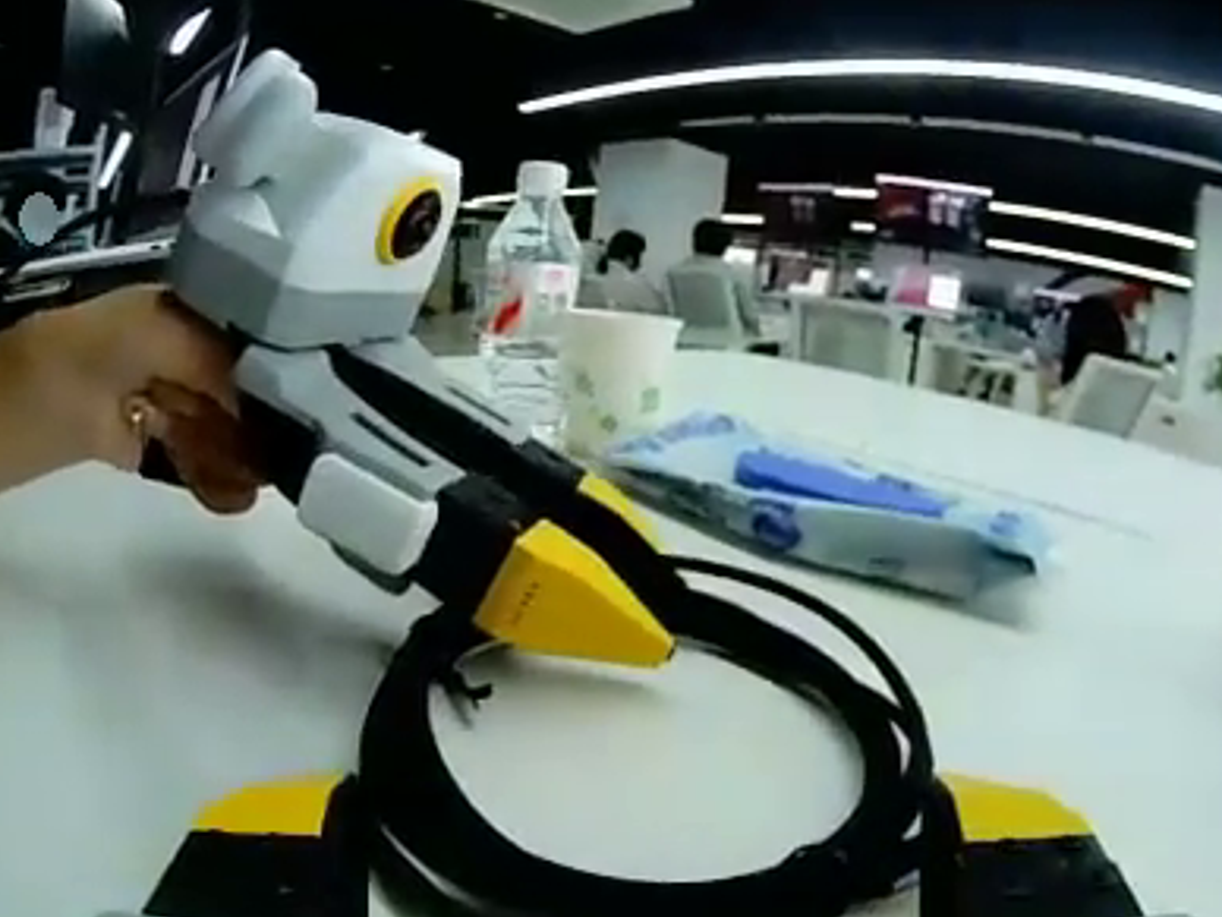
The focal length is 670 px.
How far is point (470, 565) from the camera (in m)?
0.162
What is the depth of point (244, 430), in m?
0.177
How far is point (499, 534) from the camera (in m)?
0.161
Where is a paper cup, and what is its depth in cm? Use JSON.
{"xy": [615, 351], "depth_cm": 37.8}
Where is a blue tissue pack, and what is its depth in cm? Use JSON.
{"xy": [817, 508], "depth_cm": 27.1}
